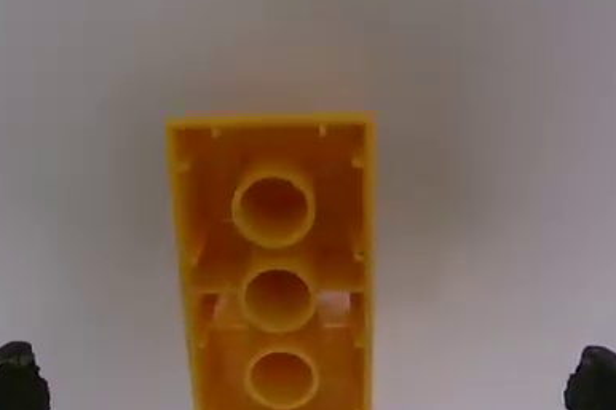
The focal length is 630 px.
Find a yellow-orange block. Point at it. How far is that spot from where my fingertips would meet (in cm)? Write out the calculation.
Where the fingertips would meet: pixel (304, 380), depth ≈ 9.5 cm
Yellow-orange block: pixel (272, 189), depth ≈ 9.9 cm
Ahead = object depth − fingertip depth = 9.9 − 9.5 = 0.4 cm
Right of the fingertips ≈ -0.5 cm
Down from the fingertips ≈ -2.9 cm
Straight-line distance = √(ahead² + right² + down²) = √(0.4² + (-0.5)² + (-2.9)²) = 3.0 cm
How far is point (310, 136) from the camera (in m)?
0.097
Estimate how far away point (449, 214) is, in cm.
12.2
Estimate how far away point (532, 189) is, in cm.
12.0
